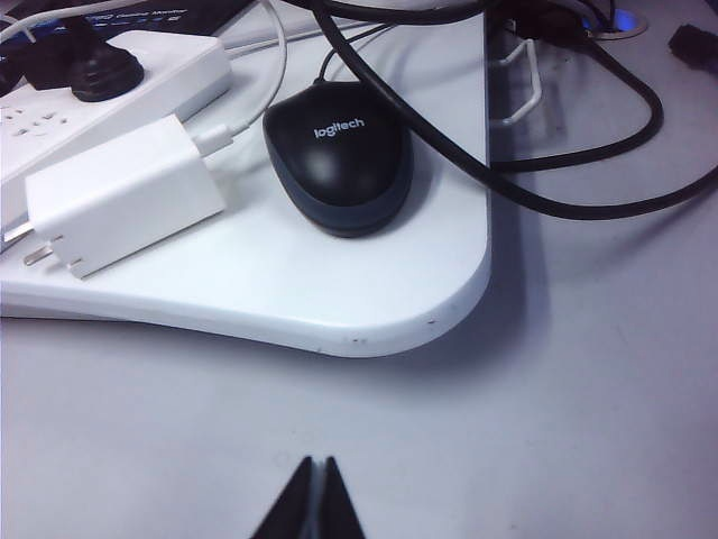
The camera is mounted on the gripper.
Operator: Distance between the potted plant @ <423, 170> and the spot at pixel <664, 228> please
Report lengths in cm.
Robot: No potted plant in this image.
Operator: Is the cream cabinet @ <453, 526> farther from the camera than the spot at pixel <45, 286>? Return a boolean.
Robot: Not in frame.
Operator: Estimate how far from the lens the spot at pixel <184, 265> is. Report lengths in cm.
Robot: 21
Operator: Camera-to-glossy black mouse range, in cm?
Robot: 20
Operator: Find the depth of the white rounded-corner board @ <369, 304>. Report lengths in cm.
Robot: 18
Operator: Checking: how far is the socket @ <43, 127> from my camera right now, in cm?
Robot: 25
